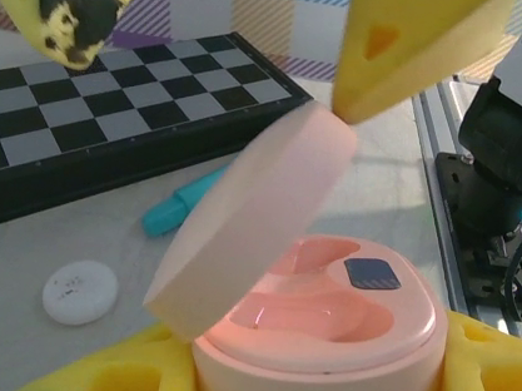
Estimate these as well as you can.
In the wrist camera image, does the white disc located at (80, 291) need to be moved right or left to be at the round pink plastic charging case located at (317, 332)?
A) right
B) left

A

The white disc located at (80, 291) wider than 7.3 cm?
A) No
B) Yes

A

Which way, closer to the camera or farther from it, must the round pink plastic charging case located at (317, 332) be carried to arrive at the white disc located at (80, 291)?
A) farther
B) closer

A

